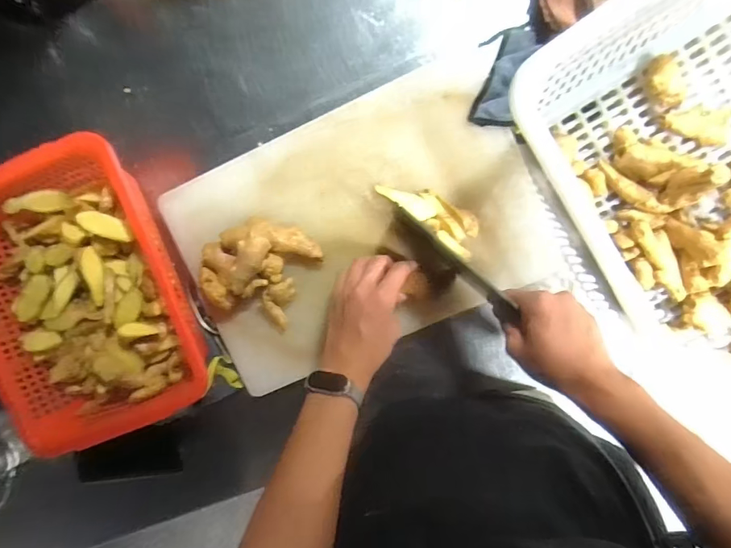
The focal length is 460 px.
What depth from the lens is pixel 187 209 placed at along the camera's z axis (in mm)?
598

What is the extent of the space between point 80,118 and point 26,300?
0.256 meters

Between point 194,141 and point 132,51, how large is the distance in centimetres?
14.2

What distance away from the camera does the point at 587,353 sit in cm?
42.6

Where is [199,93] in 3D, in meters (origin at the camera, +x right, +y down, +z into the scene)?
(-0.222, -0.241, 0.621)

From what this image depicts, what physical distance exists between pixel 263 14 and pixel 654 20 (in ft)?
1.479

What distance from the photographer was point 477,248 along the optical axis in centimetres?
58.4

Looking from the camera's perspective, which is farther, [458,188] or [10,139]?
[10,139]

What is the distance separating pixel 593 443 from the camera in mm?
494

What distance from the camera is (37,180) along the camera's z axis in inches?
22.90

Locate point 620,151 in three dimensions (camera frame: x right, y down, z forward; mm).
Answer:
(304, -146, 553)

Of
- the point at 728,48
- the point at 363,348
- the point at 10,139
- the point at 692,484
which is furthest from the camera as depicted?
the point at 10,139

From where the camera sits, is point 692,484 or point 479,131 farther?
point 479,131

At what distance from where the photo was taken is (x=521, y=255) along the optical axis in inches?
23.12

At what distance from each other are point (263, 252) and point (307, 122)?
176mm

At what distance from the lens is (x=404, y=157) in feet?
1.901

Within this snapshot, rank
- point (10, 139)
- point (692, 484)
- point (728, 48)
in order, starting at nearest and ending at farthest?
point (692, 484) < point (728, 48) < point (10, 139)

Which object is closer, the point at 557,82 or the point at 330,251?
the point at 557,82

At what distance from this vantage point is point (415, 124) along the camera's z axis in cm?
57.3

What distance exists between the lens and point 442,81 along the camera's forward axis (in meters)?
0.569

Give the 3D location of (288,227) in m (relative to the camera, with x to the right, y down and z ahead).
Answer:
(-0.097, -0.058, 0.584)

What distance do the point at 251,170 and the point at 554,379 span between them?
1.395ft

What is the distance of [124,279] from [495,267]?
47.5 centimetres
